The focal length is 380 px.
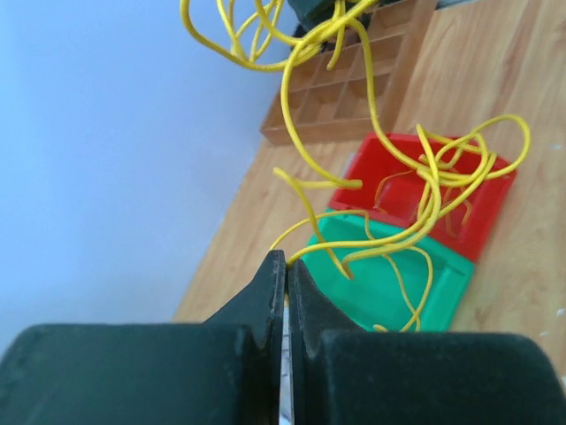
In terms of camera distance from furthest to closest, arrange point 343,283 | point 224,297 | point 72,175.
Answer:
1. point 224,297
2. point 72,175
3. point 343,283

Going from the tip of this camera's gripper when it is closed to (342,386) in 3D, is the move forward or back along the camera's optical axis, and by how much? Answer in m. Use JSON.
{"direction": "back", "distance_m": 0.117}

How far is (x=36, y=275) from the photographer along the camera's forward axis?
554 millimetres

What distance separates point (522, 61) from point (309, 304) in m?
0.571

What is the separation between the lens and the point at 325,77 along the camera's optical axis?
28.47 inches

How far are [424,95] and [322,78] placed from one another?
210mm

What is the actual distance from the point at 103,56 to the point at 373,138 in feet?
1.382

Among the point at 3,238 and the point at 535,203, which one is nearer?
the point at 535,203

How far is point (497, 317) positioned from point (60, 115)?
0.617 meters

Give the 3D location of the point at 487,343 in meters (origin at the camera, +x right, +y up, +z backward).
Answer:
(0.018, -0.012, -0.034)

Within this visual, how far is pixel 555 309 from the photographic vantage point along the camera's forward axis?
1.165ft

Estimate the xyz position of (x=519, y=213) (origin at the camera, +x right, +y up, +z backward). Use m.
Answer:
(0.264, -0.002, -0.417)

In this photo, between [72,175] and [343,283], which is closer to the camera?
[343,283]

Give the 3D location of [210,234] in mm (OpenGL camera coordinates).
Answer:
(-141, -42, -746)

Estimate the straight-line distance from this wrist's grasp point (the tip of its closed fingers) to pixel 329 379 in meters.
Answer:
0.116

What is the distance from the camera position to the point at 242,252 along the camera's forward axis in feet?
2.216

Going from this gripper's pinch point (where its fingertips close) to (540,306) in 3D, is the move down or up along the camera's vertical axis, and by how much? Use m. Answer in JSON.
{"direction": "down", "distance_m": 0.072}

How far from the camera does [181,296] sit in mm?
719

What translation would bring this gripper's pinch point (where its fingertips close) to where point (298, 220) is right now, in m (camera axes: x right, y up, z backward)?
(0.024, 0.008, -0.480)

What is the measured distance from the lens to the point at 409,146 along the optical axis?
47.2 cm

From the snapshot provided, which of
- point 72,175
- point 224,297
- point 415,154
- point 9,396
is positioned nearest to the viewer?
point 9,396

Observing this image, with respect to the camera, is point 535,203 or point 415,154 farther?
point 415,154

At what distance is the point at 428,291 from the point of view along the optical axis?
42.1 centimetres

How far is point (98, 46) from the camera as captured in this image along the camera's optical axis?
1.880 feet

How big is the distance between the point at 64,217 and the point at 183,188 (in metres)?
0.199

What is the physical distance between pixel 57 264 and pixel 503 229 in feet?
1.987

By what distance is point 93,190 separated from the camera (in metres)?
0.593
